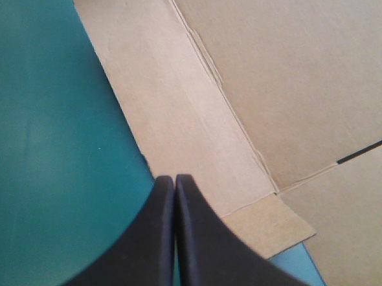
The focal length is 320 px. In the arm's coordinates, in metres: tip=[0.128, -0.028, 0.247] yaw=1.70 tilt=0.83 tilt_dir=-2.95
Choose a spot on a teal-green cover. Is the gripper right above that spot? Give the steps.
Teal-green cover: pixel (33, 138)
Spot straight below the gripper: (191, 244)
Error right in the picture ≈ -0.172 m
Error up in the picture ≈ 0.118 m
Picture right, in the arm's axes = (cos(yaw), sin(yaw)) = (cos(1.70), sin(1.70)) = (-0.129, 0.992)
Picture up, in the arm's axes = (-sin(yaw), cos(yaw)) = (-0.992, -0.129)
Move = error right · picture right + error up · picture up = -0.172 · (-0.129, 0.992) + 0.118 · (-0.992, -0.129) = (-0.095, -0.186) m
Target = tip + move = (0.128, -0.028) + (-0.095, -0.186) = (0.033, -0.214) m
Length of the move = √((-0.095)² + (-0.186)²) = 0.209 m
Lined up (within 0.02 m)? 0.209 ≥ 0.02, so no
